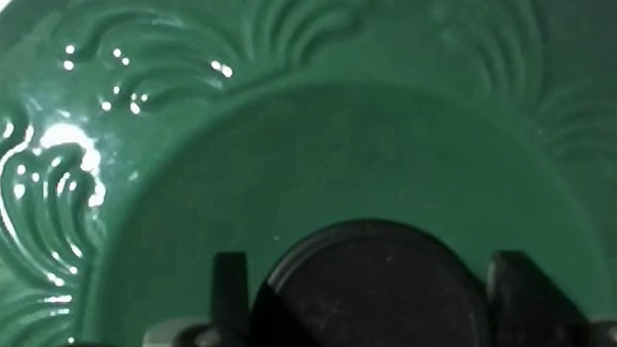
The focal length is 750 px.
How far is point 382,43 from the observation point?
18.4cm

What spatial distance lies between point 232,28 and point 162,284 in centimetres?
6.4

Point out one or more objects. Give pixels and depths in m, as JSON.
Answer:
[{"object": "green lid", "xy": [354, 150], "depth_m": 0.181}]

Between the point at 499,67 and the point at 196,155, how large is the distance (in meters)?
0.076

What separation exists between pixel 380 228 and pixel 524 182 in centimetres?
4.2

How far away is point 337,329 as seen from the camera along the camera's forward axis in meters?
0.162

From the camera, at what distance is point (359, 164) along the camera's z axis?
180mm

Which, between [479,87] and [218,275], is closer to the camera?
[218,275]

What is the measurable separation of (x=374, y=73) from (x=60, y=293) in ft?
0.299

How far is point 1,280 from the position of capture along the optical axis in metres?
0.174

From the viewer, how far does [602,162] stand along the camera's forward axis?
18.9 cm

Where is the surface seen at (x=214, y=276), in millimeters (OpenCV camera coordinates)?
(-19, 21, 149)

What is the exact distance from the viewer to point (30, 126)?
179 millimetres

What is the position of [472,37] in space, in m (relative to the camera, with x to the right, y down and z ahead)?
(0.039, -0.033, 0.188)

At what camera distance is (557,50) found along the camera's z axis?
0.192 meters

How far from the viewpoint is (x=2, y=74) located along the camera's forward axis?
0.597ft
